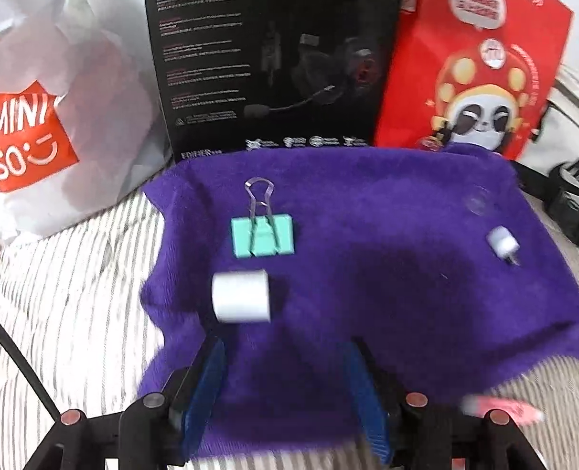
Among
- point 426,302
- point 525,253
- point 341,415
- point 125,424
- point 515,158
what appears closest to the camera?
point 125,424

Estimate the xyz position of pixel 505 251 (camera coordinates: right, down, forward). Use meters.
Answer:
(0.190, 0.008, 0.208)

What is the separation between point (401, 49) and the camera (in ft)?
0.70

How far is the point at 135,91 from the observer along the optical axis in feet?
0.66

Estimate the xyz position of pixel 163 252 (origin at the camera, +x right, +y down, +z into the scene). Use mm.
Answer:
(-80, 10, 174)

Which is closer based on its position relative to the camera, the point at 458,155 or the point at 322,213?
the point at 322,213

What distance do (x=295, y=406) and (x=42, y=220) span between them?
0.26 meters

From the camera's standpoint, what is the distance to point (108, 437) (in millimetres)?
57

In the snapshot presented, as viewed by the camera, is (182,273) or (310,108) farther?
(310,108)

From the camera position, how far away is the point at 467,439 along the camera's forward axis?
5.6 cm

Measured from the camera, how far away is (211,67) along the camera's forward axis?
0.21 meters

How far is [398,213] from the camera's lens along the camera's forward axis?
245 mm

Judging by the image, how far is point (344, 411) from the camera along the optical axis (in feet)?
0.47

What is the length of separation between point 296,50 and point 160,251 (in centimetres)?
19.2

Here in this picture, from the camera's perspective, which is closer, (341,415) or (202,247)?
(341,415)

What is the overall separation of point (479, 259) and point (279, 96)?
0.746 ft

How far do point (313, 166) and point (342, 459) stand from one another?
219 mm

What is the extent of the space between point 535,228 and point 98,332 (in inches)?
15.55

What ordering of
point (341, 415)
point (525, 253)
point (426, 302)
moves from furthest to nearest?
point (525, 253) → point (426, 302) → point (341, 415)

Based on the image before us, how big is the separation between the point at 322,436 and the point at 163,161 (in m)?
0.28

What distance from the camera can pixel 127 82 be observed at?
0.612 feet

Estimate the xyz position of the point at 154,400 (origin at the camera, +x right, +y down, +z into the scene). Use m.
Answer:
(-0.039, 0.047, 0.068)

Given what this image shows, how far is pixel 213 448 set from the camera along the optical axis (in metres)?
0.12
